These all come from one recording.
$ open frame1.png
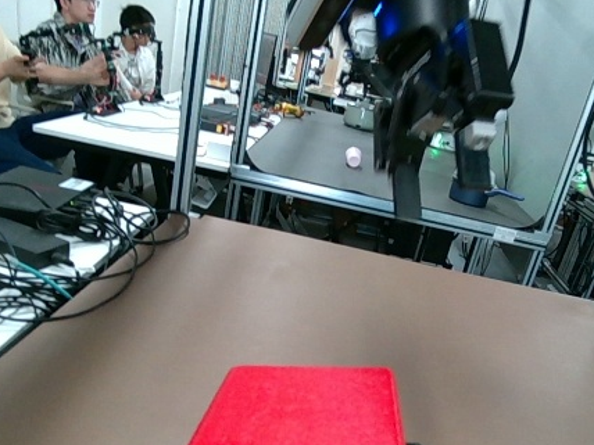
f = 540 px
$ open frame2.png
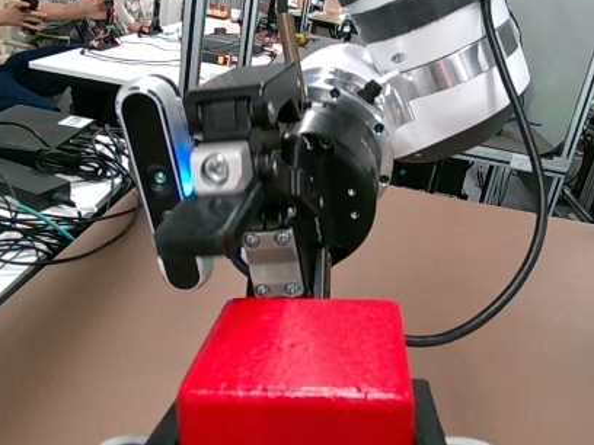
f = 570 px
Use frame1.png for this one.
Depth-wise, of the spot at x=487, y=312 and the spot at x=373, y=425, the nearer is the spot at x=373, y=425.
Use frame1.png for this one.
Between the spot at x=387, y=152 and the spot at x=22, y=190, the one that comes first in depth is the spot at x=387, y=152.
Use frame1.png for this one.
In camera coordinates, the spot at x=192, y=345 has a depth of 33.4 inches.
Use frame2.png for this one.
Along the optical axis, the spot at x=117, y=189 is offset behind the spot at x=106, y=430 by 20.7 inches.
